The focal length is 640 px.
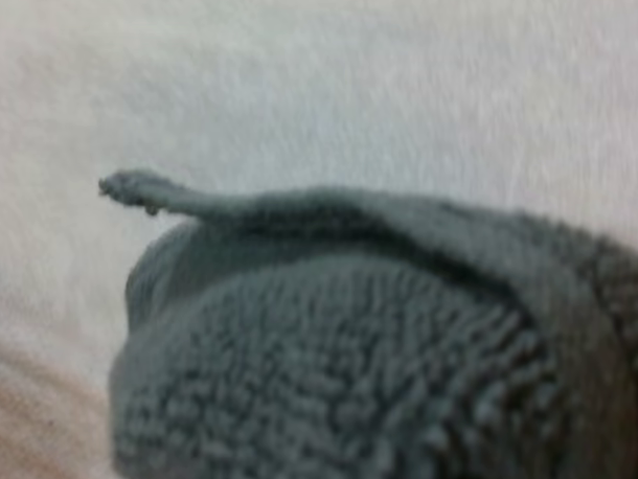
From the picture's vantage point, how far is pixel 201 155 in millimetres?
396

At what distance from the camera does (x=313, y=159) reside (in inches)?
14.76

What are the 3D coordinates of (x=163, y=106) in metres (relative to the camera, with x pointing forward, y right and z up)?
(0.418, -0.100, 0.086)

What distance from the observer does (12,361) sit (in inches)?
14.86

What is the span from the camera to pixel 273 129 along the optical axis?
0.389 meters

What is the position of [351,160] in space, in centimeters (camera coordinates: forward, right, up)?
(36.8, 1.9, 4.6)

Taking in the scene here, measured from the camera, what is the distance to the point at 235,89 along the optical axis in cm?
40.6

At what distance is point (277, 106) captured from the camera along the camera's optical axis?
1.293 feet

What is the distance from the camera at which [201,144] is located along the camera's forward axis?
39.9 cm

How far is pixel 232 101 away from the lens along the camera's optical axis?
403 mm

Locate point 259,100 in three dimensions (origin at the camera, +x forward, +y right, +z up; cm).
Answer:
(39.8, -3.7, 8.6)

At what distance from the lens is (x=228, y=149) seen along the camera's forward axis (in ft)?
1.289
